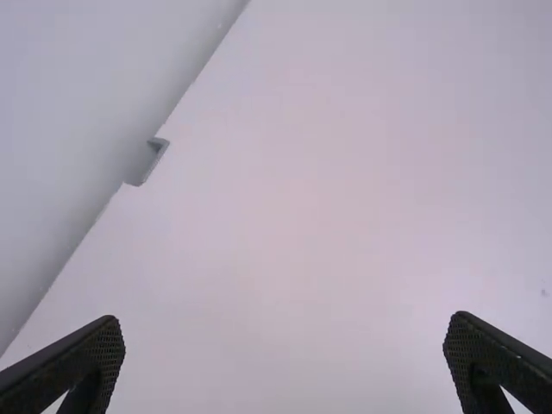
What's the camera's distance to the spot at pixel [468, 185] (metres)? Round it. 0.26 m.
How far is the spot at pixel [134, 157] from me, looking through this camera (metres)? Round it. 0.42 m.
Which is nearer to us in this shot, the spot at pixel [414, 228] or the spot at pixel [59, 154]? The spot at pixel [414, 228].
